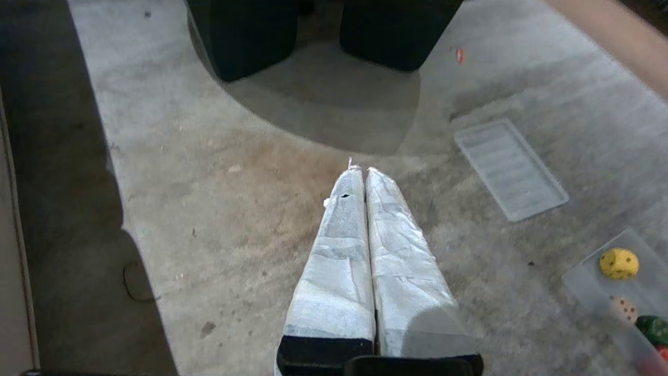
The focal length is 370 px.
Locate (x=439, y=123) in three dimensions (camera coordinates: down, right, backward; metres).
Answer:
(-0.171, 0.278, -0.992)

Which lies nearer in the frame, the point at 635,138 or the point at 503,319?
the point at 503,319

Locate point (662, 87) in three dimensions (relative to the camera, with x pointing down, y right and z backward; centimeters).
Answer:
(-32.4, 106.1, -122.0)

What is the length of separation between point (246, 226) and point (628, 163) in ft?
3.351

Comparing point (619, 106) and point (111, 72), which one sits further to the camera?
point (619, 106)

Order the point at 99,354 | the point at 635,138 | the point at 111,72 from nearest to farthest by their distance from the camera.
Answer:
the point at 99,354 < the point at 111,72 < the point at 635,138

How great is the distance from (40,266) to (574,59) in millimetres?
1555

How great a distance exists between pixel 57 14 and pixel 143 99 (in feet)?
1.374

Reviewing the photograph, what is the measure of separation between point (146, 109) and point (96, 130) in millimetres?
120

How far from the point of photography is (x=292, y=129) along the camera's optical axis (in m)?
0.916

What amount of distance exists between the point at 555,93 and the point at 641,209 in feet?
1.316

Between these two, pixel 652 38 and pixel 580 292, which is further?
pixel 652 38

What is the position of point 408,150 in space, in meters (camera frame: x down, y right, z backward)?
(-0.093, 0.184, -0.929)

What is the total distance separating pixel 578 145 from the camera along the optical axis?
3.349ft

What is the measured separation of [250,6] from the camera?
2.626ft

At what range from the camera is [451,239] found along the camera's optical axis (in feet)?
2.671

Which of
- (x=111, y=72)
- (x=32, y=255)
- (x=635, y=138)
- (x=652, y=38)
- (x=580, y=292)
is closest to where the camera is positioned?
(x=32, y=255)

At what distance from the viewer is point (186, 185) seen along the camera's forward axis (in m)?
0.799

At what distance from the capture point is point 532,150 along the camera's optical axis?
97.7 centimetres

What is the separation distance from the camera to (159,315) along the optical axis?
655mm

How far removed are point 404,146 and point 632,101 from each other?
0.794 meters

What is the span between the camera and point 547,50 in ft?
4.057

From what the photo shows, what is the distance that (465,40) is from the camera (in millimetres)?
1201
